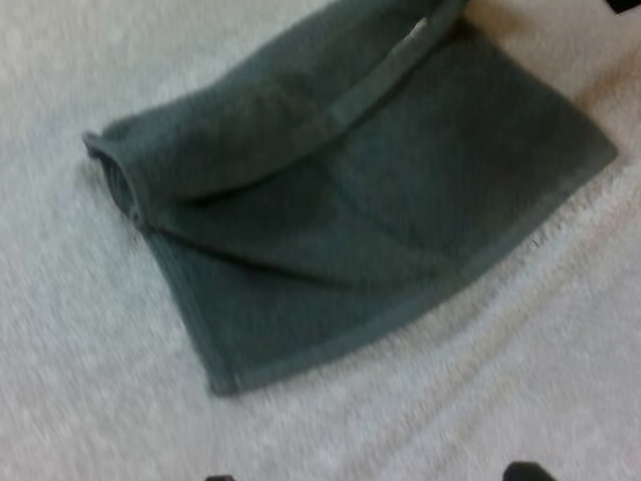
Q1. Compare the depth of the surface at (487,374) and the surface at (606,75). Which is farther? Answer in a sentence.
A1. Of the surface at (487,374) and the surface at (606,75), the camera is farther from the surface at (606,75).

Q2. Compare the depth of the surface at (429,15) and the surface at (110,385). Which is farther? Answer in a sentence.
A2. Of the surface at (429,15) and the surface at (110,385), the camera is farther from the surface at (429,15).

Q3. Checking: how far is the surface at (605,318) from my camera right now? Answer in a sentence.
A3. Seen from the camera, the surface at (605,318) lies at a depth of 14.3 inches.

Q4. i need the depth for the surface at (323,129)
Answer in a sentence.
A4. The distance between the lens and the surface at (323,129) is 15.0 inches.

